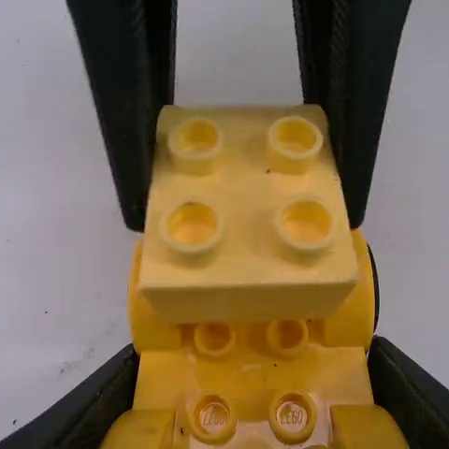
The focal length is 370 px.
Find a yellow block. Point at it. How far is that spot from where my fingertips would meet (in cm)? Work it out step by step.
Where the fingertips would meet: at (255, 360), depth ~ 9.5 cm
Yellow block: at (249, 238), depth ~ 6.0 cm
Forward = object depth - fingertip depth = 6.0 - 9.5 = -3.5 cm
Right of the fingertips ~ -0.1 cm
Down from the fingertips ~ -3.3 cm
Total distance = sqrt(forward**2 + right**2 + down**2) = sqrt((-3.5)**2 + (-0.1)**2 + (-3.3)**2) = 4.8 cm
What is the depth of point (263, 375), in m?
0.078
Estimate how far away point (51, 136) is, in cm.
15.8
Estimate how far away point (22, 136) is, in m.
0.159
